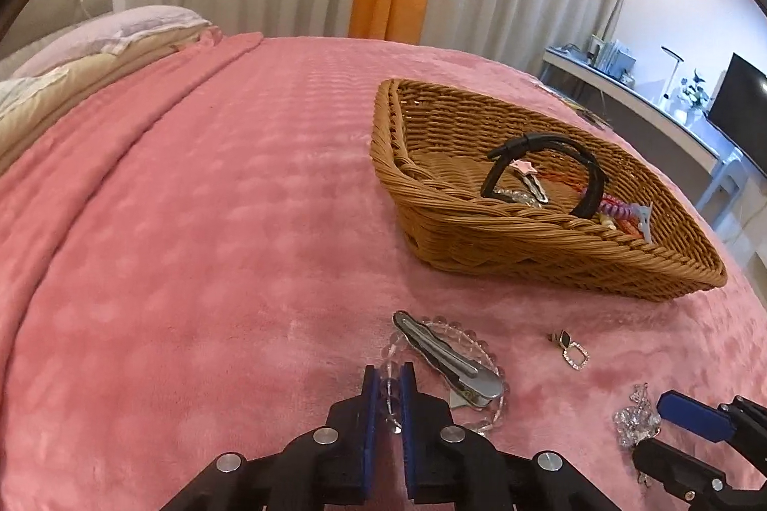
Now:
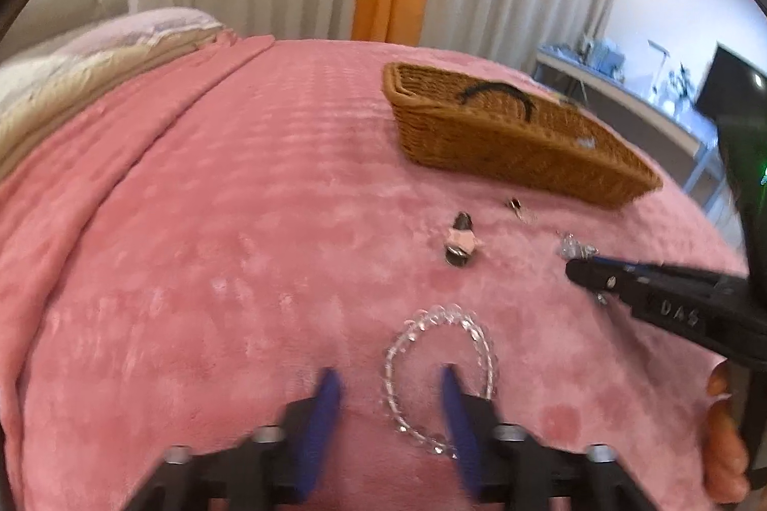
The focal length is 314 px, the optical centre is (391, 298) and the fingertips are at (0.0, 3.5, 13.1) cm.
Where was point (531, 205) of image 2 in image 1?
[581, 332]
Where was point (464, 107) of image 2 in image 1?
[510, 211]
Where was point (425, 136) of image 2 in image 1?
[445, 240]
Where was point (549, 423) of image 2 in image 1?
out of view
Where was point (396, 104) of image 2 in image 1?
[397, 193]
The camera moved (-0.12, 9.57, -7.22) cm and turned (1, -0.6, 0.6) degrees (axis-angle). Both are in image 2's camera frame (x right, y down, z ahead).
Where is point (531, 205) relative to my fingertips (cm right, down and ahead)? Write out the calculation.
Same point in image 1: (581, 332)
Lens distortion: too large to triangulate
Depth ≈ 22.5 cm
Right of the camera ≈ 11.2 cm
Down from the camera ≈ -7.4 cm
From the fingertips = (right, down, depth) - fingertips = (11.2, -7.4, 22.5) - (0.0, 3.5, 13.1) = (11.2, -10.9, 9.4) cm
Between the fingers? no
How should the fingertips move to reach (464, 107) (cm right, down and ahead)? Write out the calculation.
Same point in image 1: (510, 211)
Lens distortion: too large to triangulate
Depth ≈ 17.7 cm
Right of the camera ≈ 4.9 cm
Down from the camera ≈ -12.7 cm
From the fingertips = (right, down, depth) - fingertips = (4.9, -12.7, 17.7) - (0.0, 3.5, 13.1) = (4.9, -16.2, 4.6) cm
Between the fingers? no
